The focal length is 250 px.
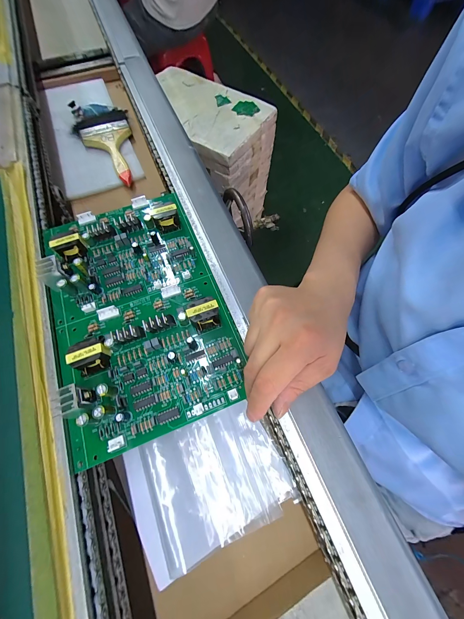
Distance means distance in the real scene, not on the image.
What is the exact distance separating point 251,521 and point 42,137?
2.076ft

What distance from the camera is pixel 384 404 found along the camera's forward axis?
22.9 cm

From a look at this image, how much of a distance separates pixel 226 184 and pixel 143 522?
2.776 ft

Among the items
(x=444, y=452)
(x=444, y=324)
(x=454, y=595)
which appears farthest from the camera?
(x=454, y=595)

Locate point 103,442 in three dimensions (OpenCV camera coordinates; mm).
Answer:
(-107, 111, 205)

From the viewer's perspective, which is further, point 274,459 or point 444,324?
point 274,459

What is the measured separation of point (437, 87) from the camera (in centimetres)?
16.5

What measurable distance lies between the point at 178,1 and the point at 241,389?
59.44 inches

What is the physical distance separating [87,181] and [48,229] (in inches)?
8.19

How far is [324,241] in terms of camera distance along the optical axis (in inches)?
11.68

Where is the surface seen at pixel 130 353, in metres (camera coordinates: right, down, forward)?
(-0.096, 0.042, 0.234)

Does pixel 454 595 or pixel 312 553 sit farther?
pixel 454 595

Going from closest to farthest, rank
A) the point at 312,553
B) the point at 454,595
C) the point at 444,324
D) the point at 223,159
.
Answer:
the point at 444,324 → the point at 312,553 → the point at 454,595 → the point at 223,159

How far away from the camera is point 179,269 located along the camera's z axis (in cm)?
26.8

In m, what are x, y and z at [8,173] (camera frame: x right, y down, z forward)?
(-0.276, -0.168, 0.304)

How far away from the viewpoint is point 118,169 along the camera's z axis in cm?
44.9

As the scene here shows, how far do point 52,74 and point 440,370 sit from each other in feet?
2.950

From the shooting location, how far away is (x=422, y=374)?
0.639 ft

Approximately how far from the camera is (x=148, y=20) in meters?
1.004

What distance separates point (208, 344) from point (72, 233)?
0.191 metres

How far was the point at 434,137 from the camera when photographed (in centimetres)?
17.3

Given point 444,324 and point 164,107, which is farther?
point 164,107

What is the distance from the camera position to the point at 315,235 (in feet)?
3.984
